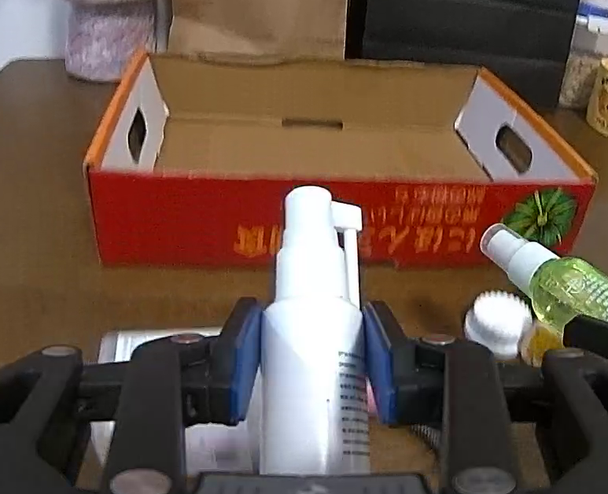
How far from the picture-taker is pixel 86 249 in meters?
0.37

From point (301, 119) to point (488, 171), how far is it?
0.602ft

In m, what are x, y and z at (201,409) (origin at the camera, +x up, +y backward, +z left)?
(-0.029, -0.102, 0.018)

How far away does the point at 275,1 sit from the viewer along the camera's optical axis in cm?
61.1

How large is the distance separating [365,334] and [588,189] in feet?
0.94

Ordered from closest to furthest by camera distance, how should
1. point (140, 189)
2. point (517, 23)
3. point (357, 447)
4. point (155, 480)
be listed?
1. point (155, 480)
2. point (357, 447)
3. point (140, 189)
4. point (517, 23)

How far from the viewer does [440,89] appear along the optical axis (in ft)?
1.79

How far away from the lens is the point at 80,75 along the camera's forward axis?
61.4 centimetres

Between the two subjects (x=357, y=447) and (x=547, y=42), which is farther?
(x=547, y=42)

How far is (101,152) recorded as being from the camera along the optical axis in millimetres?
337

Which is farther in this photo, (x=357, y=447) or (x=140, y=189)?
(x=140, y=189)

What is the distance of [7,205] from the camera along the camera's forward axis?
40.0cm

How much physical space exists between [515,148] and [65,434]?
45.3cm

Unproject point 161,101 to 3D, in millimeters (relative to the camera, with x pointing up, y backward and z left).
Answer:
(131, -518, 132)

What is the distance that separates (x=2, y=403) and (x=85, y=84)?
1.940 ft

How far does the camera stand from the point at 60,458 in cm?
8.0

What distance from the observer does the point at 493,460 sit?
0.07 m

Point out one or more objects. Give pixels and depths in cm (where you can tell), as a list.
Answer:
- green spray bottle [578,291]
- red cardboard box [180,218]: 34.0 cm
- white spray bottle [315,356]: 13.6 cm
